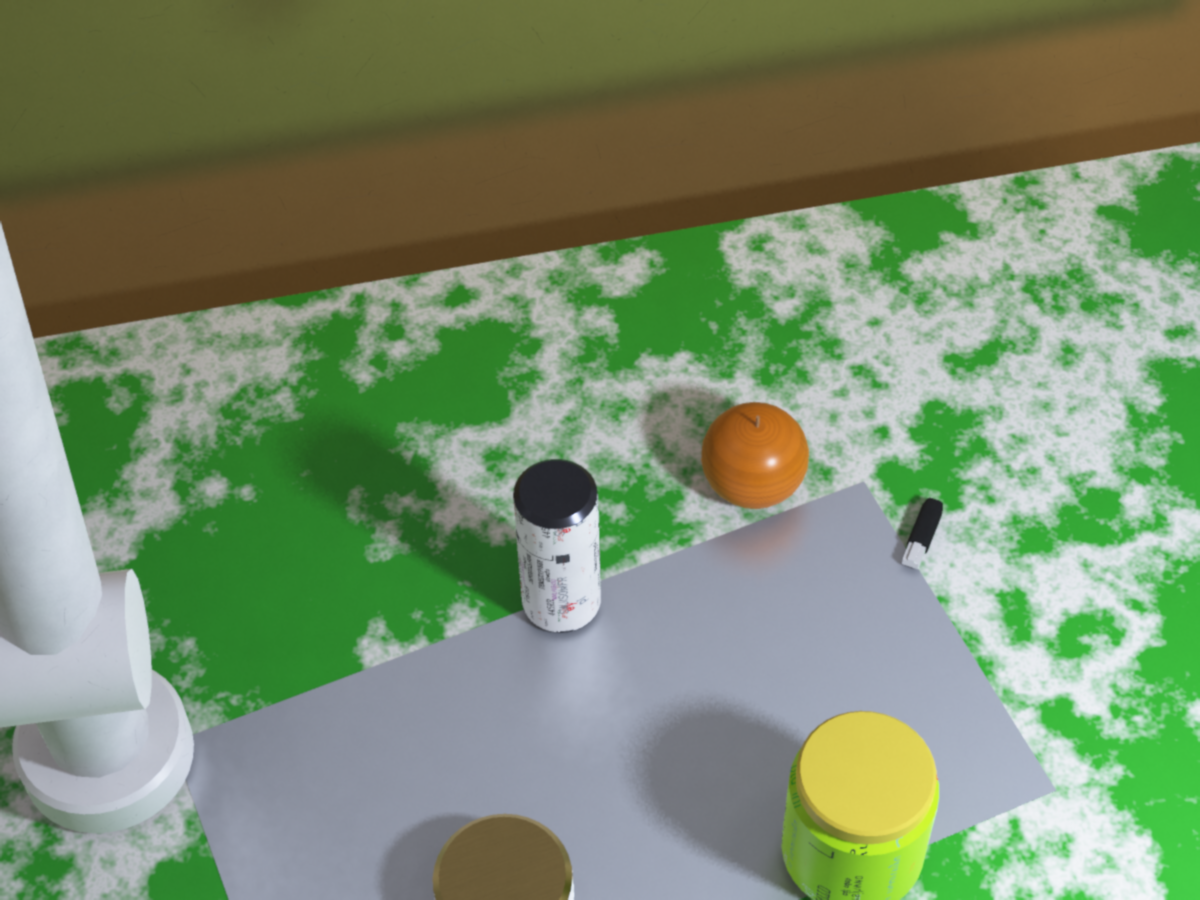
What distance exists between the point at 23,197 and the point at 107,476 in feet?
0.765

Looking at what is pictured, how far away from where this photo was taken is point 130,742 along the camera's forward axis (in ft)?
4.339

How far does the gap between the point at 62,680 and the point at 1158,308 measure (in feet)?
2.762

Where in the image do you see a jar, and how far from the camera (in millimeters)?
(859,808), 1230 millimeters

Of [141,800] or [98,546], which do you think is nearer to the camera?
[141,800]

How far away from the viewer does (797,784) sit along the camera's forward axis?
124.7 cm

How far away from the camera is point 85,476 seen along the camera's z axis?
1.509 meters

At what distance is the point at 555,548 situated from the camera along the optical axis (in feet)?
4.391

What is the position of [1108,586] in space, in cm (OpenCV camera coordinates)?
(34.4, 9.2, 144.2)

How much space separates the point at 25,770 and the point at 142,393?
12.84 inches

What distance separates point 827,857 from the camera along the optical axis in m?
1.251

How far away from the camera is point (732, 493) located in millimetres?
1448

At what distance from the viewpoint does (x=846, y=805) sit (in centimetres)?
123.1

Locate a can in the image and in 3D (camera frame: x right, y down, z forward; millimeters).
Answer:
(558,544), at (-26, 59, 1335)

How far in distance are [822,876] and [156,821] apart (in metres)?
0.422

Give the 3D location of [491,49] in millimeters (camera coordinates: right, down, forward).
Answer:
(-79, -293, 1561)

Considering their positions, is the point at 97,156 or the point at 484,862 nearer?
the point at 484,862

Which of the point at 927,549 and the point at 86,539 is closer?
the point at 86,539

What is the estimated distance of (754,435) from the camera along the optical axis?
56.56 inches
